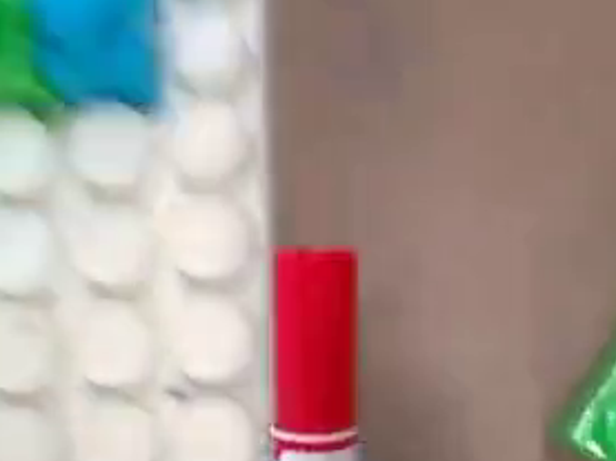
distance camera to the pen at [312, 453]	126 mm
distance camera to pixel [394, 18]	324 mm
distance camera to pixel [172, 139]	283 mm
distance camera to pixel [503, 375]	290 mm
